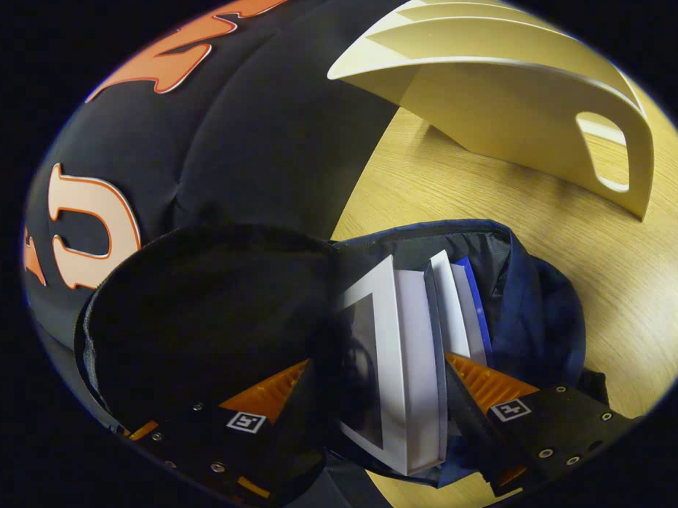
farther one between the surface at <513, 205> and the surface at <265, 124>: the surface at <265, 124>
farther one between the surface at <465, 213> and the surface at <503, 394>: the surface at <465, 213>
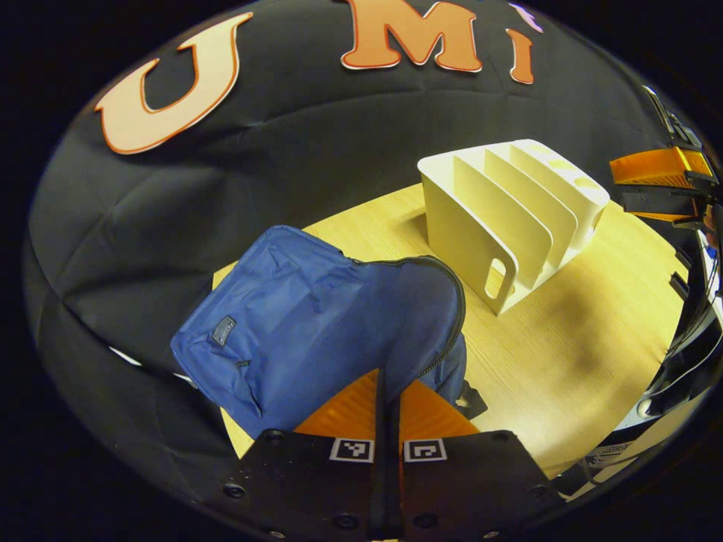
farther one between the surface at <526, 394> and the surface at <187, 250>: the surface at <187, 250>
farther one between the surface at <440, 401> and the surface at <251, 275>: the surface at <251, 275>
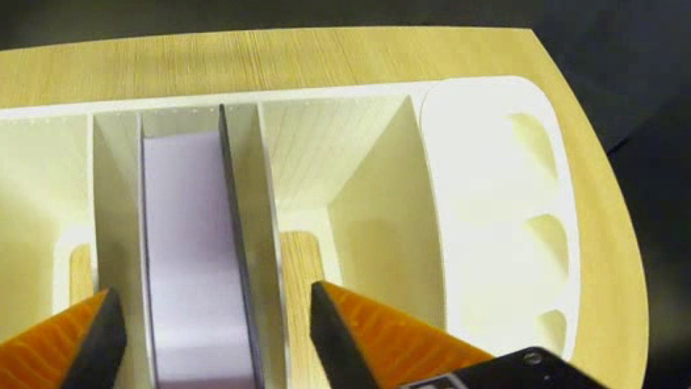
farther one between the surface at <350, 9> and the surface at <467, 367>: the surface at <350, 9>
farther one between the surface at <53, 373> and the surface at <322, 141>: the surface at <322, 141>
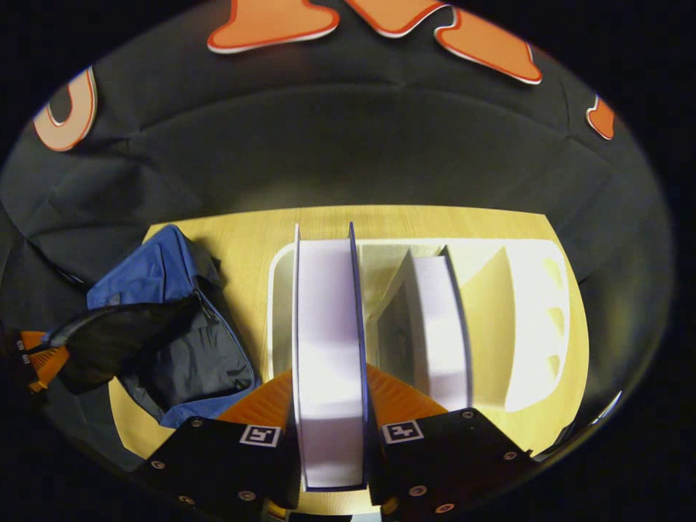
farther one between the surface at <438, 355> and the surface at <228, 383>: the surface at <228, 383>
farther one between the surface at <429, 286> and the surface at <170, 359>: the surface at <170, 359>
